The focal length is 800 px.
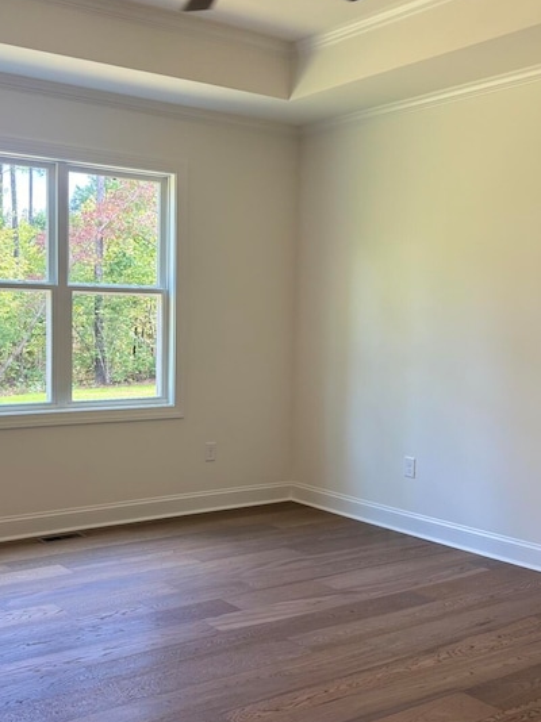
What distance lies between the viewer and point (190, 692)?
109 inches

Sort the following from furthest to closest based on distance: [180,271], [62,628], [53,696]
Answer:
[180,271]
[62,628]
[53,696]

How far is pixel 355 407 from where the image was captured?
17.7 feet

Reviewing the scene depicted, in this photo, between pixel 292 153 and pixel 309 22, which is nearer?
pixel 309 22

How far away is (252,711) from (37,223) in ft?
10.3

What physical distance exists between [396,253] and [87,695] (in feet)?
11.0

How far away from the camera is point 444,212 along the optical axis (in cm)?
480

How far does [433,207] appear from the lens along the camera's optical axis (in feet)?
16.0

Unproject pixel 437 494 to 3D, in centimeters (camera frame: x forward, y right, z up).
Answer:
(485, 99, -80)

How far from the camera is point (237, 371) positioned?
5.53m

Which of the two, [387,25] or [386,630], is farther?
[387,25]

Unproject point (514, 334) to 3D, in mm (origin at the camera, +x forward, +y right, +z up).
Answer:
(4445, 1318, 142)

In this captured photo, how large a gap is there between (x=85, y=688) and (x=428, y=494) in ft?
8.87

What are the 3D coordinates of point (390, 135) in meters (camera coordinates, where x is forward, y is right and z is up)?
(5.11, 0.75, 1.42)

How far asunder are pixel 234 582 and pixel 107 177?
261 cm

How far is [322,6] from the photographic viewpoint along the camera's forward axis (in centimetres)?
424

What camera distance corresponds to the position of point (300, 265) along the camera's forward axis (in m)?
5.78

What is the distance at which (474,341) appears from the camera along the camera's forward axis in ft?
15.3

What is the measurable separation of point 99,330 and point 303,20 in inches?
85.5

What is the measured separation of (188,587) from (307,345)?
7.73 ft

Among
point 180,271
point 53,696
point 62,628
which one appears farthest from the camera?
point 180,271

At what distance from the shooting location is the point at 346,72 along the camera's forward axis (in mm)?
4591

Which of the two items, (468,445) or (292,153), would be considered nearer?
(468,445)
